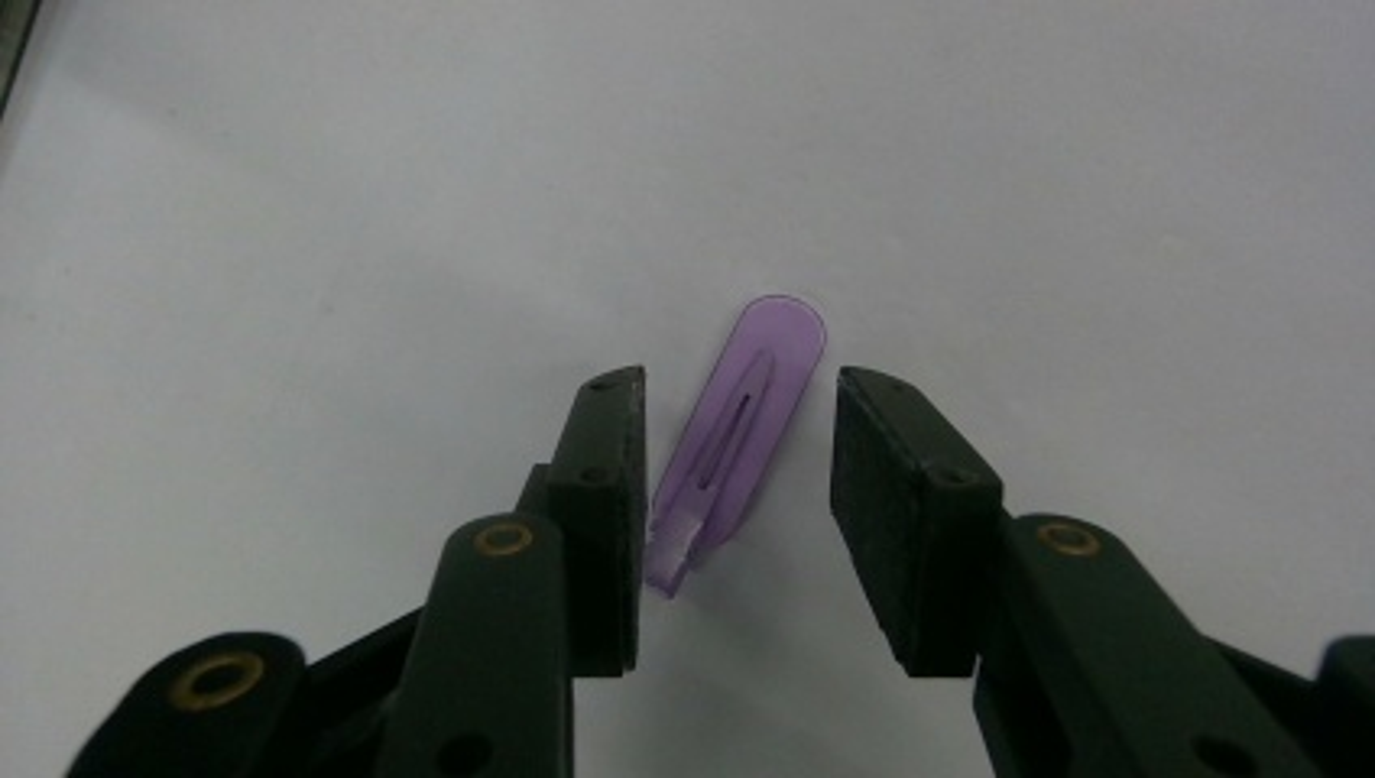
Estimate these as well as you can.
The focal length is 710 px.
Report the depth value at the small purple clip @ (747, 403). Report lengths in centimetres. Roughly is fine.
12 centimetres or so.

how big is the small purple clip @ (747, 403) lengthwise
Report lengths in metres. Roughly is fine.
I make the small purple clip @ (747, 403) about 0.05 metres.

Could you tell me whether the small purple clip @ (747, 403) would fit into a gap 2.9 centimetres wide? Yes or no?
Yes.

